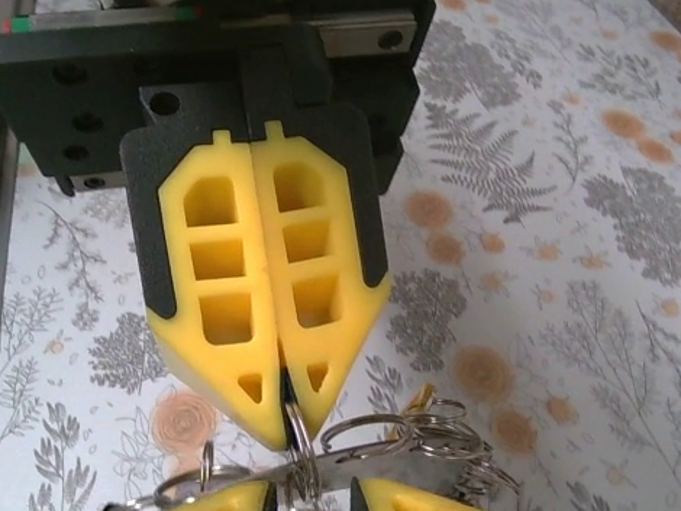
Is the spot at (297,362) in front of the spot at (607,172), as seen from the camera? Return JSON. Answer: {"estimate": true}
Is the spot at (484,212) in front of the spot at (664,148), as seen from the camera? Return JSON. Answer: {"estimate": true}
Is the spot at (34,83) in front of the spot at (94,209), as seen from the camera? Return JSON. Answer: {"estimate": true}
What's the z-distance of the spot at (206,293) from the camera, in metres? No need to be exact. Return JSON. Answer: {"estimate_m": 0.11}
Estimate the true distance between the spot at (34,83) and the spot at (664,148). In metres, please. No need to be exact. Return JSON. Answer: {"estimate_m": 0.57}
Give the 3D distance separating the spot at (484,212) and the spot at (94,209). In metres, please. No need to be exact. Return JSON. Answer: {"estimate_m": 0.31}
